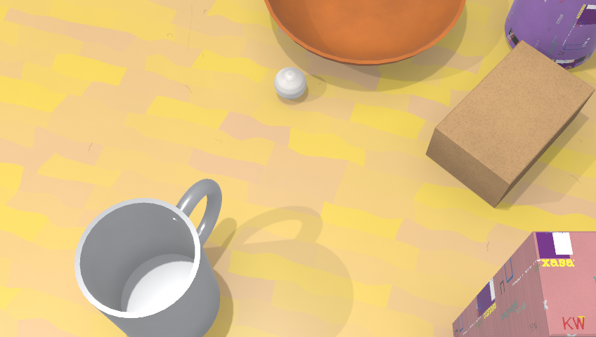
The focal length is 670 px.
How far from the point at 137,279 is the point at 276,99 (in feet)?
0.572

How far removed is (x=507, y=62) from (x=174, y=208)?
0.267 meters

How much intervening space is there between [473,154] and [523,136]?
39 mm

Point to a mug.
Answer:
(152, 265)

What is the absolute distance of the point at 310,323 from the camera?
1.469 ft

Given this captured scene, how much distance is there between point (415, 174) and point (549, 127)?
99 millimetres

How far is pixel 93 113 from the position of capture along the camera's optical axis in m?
0.521

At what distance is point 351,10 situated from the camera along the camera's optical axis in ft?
1.829

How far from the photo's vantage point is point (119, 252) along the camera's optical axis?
424 millimetres

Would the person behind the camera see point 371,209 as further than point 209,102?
No

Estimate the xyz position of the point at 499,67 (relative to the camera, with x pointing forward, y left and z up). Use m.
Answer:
(0.485, -0.147, 0.074)

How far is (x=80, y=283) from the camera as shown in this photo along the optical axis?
36.3 cm

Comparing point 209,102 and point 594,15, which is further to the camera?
point 209,102

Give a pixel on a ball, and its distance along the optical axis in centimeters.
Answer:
(289, 83), 50.4 centimeters

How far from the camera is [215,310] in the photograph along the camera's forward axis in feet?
1.450

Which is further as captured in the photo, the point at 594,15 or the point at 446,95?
the point at 446,95

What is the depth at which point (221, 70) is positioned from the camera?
53.7cm

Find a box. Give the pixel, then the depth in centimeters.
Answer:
(507, 122), 46.5 centimeters

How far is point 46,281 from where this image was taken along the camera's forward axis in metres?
0.462

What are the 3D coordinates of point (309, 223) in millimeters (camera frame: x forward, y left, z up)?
(479, -8, -40)
